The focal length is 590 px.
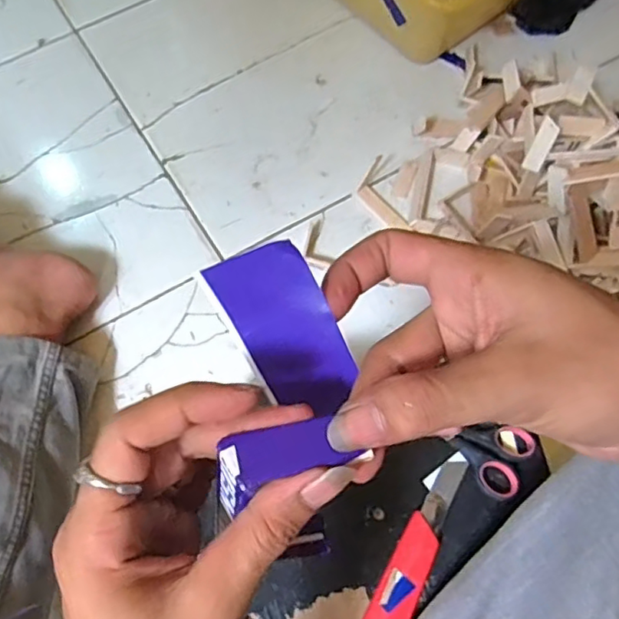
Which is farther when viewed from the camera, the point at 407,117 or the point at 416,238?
the point at 407,117

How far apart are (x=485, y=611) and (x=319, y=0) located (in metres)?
0.739

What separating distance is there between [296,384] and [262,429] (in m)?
0.044

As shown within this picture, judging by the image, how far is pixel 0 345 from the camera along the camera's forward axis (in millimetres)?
527

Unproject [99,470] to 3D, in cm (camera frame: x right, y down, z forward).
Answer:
(-7.1, 5.4, 18.7)

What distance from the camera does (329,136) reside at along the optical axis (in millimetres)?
745

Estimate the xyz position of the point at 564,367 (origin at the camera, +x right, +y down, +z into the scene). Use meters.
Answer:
(0.082, 0.020, 0.203)

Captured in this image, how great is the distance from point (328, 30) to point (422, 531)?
2.093ft

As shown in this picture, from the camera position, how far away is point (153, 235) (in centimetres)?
66.9

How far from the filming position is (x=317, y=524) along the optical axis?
0.959ft

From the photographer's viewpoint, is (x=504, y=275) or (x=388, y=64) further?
(x=388, y=64)

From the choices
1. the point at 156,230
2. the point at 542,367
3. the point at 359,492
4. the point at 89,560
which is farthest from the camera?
the point at 156,230

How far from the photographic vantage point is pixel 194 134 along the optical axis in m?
0.728

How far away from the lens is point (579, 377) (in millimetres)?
202

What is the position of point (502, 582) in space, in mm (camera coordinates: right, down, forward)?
(121, 175, 377)

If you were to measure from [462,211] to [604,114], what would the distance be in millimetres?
163

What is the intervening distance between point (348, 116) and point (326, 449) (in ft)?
2.046

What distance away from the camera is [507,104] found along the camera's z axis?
2.326 ft

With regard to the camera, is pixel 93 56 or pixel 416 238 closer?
pixel 416 238

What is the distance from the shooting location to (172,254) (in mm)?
662

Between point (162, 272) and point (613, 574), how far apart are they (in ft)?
1.626

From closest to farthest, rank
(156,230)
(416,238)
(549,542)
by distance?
(416,238)
(549,542)
(156,230)

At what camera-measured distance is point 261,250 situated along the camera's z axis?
0.231 meters
